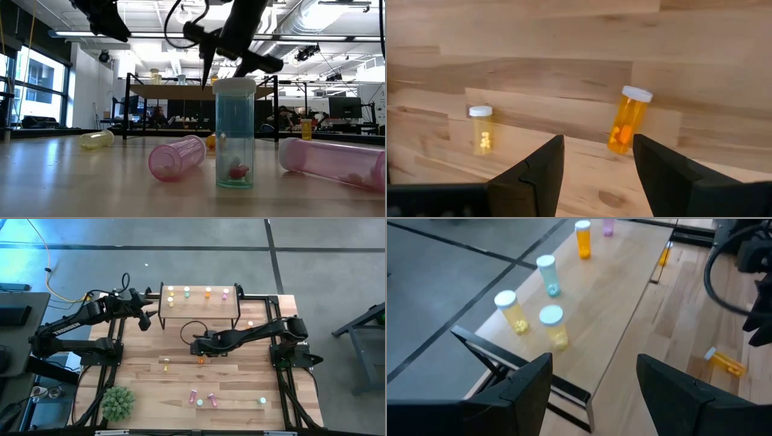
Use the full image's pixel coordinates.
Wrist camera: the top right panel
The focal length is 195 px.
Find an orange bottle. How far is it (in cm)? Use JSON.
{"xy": [628, 120], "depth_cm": 18.5}
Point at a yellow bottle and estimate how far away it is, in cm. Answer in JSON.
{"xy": [480, 127], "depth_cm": 26.3}
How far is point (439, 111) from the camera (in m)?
0.302
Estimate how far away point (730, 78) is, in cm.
16.2
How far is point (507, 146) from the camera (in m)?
0.262
